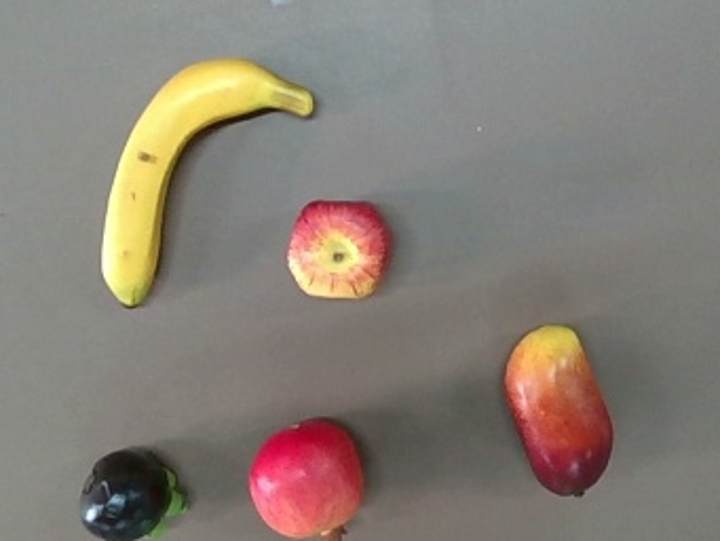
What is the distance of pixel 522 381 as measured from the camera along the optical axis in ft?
1.779

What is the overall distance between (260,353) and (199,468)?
0.334 feet

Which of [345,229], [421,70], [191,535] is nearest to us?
[345,229]

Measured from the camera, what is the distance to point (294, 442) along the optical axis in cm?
55.5

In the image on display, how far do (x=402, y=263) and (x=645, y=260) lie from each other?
17.0 cm

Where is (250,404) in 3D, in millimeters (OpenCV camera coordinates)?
(-79, 98, 605)

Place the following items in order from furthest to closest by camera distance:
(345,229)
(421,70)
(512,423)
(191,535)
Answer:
(191,535), (512,423), (421,70), (345,229)

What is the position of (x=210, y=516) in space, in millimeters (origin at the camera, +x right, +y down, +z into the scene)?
(-112, 186, 625)

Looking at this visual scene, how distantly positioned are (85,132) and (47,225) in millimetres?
71

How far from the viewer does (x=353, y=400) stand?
59.8cm

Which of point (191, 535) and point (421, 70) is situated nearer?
point (421, 70)

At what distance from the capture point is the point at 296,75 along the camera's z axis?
0.556 meters

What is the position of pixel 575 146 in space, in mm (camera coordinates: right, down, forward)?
(147, -84, 549)

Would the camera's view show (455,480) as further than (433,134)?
Yes

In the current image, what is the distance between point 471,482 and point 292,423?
0.461 ft

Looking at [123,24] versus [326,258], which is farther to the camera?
[123,24]

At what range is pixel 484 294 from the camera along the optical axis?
574 mm

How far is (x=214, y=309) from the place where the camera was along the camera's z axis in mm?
593

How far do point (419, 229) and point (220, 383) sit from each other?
0.183 meters

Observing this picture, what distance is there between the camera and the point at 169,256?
588 mm

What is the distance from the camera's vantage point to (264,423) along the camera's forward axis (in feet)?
1.990

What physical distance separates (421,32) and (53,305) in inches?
12.60

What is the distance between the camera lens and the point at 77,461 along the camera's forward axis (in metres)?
0.624
